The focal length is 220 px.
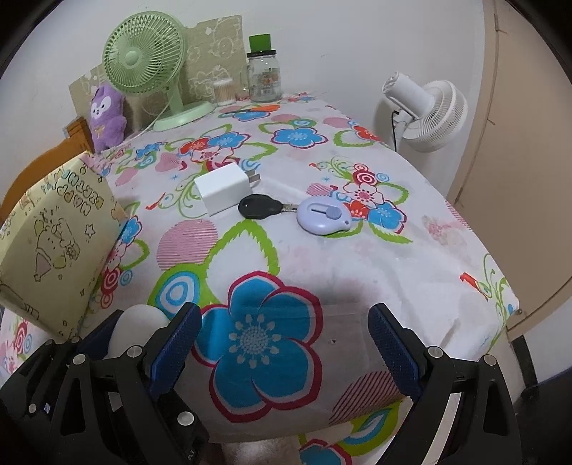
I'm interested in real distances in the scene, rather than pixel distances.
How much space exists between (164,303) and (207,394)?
72 mm

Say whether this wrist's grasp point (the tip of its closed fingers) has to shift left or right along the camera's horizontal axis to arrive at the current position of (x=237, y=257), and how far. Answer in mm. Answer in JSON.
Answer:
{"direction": "left", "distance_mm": 35}

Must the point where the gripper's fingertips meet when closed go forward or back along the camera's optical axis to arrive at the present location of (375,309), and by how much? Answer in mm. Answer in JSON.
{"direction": "back", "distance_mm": 26}

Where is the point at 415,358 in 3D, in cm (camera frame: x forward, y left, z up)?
(6.3, -4.9, -4.2)

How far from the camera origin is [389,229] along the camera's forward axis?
0.542 feet

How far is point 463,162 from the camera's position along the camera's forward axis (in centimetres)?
80.9

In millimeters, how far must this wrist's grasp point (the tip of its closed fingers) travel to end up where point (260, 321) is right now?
18

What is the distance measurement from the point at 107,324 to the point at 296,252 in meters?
0.145

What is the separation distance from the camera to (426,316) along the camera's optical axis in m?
0.116

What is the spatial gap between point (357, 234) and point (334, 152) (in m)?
0.142

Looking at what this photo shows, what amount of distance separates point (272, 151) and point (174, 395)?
0.270 m

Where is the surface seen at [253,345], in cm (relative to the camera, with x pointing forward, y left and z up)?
(11.8, 1.8, -5.8)

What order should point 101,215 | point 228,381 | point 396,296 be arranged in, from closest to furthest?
1. point 228,381
2. point 396,296
3. point 101,215

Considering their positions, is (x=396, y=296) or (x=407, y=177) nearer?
(x=396, y=296)

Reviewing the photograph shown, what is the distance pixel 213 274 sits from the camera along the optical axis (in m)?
0.152

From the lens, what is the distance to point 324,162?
0.790 feet

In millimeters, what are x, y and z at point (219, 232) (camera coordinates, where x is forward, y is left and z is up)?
(179, 54, 11)

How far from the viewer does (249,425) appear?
0.087 m

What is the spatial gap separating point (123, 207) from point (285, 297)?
23.3 cm

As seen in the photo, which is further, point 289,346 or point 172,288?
point 172,288

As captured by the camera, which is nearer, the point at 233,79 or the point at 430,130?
the point at 430,130

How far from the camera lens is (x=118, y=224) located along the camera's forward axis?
0.186 metres

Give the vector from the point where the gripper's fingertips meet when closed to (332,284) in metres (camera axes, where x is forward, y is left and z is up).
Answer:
(0.011, -0.030, 0.011)

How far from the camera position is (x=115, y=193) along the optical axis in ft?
0.823

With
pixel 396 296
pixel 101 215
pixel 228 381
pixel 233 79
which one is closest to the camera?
pixel 228 381

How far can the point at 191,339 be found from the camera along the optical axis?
9.6 centimetres

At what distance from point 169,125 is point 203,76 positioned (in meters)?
0.215
